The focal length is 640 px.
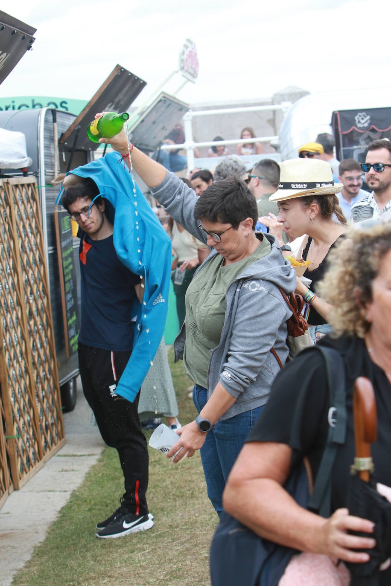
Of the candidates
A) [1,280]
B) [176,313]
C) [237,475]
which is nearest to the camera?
[237,475]

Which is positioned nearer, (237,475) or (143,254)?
(237,475)

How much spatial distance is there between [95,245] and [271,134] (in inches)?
518

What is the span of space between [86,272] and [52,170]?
6.99 feet

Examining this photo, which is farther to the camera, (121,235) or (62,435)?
(62,435)

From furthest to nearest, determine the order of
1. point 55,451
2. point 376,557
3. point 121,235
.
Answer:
point 55,451
point 121,235
point 376,557

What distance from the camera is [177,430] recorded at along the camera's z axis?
8.43 feet

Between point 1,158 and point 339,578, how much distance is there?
13.1 ft

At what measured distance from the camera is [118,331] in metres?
3.79

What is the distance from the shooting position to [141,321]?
3.76 m

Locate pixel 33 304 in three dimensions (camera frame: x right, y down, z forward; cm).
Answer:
(-130, 9, 511)

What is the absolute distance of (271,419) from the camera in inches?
57.9

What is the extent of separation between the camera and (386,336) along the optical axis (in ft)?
4.88

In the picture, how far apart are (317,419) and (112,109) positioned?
17.8 feet

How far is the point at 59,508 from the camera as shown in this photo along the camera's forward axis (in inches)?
171

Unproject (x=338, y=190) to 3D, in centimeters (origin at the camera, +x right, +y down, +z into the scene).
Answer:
(71, -51, 315)

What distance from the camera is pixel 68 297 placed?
19.7 feet

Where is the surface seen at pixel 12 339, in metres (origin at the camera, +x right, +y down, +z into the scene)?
(-1.34, 0.34, 4.66)

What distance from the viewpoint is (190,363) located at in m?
2.74

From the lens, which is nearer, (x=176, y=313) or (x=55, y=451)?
(x=55, y=451)

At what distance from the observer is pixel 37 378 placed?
5.16 m

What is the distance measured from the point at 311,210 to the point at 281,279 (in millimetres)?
775

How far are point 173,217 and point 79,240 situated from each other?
3545 mm
